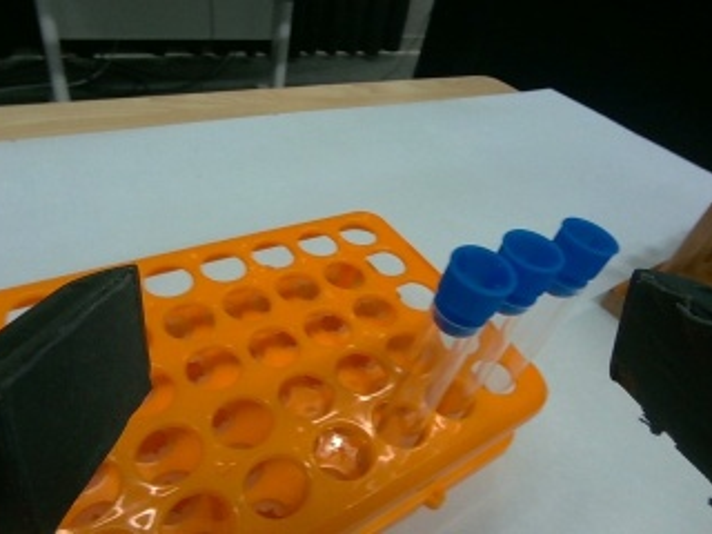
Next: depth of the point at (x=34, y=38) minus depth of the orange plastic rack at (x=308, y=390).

1547 mm

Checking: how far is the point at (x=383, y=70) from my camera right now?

2433 mm

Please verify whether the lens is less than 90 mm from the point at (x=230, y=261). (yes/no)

No

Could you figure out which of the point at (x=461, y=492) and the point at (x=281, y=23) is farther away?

The point at (x=281, y=23)

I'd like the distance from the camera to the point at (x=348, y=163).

379 mm

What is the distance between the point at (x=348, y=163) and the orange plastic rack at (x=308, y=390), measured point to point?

247 mm

